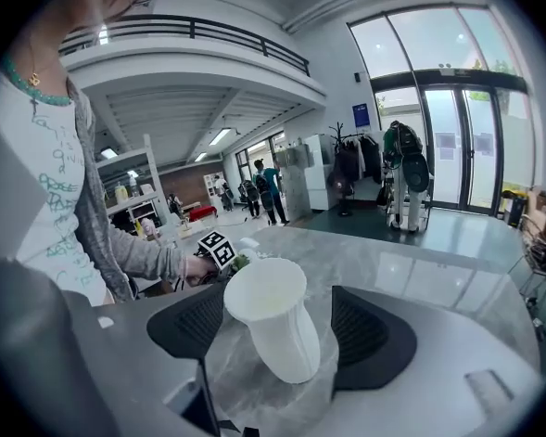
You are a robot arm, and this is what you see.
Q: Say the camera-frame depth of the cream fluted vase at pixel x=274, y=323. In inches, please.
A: about 3.9 inches
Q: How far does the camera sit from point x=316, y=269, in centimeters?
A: about 43.9 centimeters
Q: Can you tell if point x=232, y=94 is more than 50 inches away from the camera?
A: yes
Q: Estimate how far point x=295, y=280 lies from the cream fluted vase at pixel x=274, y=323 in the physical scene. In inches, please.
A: about 1.6 inches
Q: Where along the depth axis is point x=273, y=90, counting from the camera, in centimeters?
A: about 176.5 centimeters
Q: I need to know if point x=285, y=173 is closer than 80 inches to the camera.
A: no
